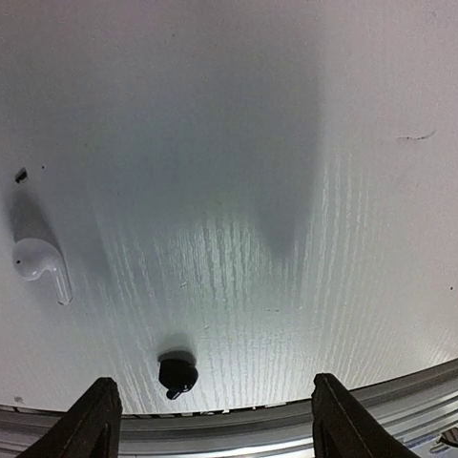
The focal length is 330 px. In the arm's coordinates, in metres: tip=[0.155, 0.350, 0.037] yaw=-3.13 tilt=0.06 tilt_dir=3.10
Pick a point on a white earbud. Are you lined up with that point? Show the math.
White earbud: pixel (34, 255)
Spot straight below the gripper: (209, 311)
Gap right in the picture ~ -0.062 m
Gap up in the picture ~ 0.036 m
Picture right, in the arm's axes = (cos(yaw), sin(yaw)) = (cos(-3.13), sin(-3.13)) = (-1.000, -0.012)
Picture up, in the arm's axes = (-sin(yaw), cos(yaw)) = (0.012, -1.000)
Move = gap right * picture right + gap up * picture up = -0.062 * (-1.000, -0.012) + 0.036 * (0.012, -1.000) = (0.062, -0.035) m
Target = tip + move = (0.155, 0.350) + (0.062, -0.035) = (0.217, 0.315) m
Length of the move = sqrt(0.062**2 + (-0.035)**2) = 0.071 m
Lined up (within 0.02 m)? 0.071 >= 0.02, so no
